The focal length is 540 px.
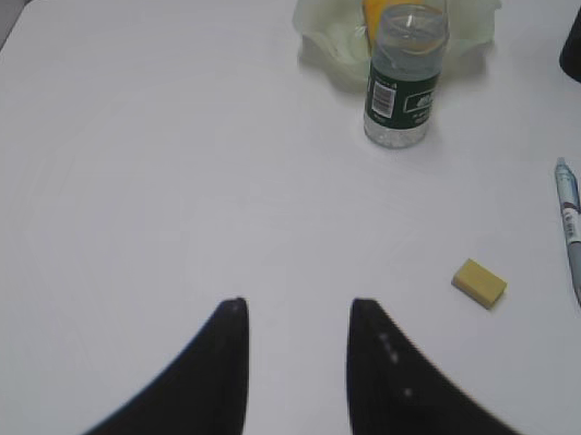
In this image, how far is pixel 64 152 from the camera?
1.631 feet

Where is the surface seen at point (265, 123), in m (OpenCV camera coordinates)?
(-0.024, -0.091, 0.515)

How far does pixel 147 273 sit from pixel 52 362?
0.087m

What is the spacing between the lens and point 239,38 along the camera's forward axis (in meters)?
0.606

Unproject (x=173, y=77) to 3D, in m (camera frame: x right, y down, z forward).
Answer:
(-0.124, -0.148, 0.563)

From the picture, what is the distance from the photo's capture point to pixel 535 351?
1.205 feet

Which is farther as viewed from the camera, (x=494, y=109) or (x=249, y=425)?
(x=494, y=109)

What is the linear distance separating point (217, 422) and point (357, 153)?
420 millimetres

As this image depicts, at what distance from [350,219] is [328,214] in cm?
1.9

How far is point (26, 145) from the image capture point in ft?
1.652

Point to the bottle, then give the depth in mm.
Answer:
(405, 73), 425 mm

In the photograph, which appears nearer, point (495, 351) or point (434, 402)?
point (434, 402)

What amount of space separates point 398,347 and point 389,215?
0.353 meters

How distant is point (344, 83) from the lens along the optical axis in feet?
1.806

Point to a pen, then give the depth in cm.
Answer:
[571,236], 41.6 cm

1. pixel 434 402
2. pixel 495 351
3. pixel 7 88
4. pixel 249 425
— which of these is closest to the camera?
pixel 434 402

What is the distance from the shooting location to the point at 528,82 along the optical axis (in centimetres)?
54.3

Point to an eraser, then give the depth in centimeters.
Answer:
(481, 282), 38.9 centimeters

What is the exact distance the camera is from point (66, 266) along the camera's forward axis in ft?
1.373

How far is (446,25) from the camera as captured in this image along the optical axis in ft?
1.364
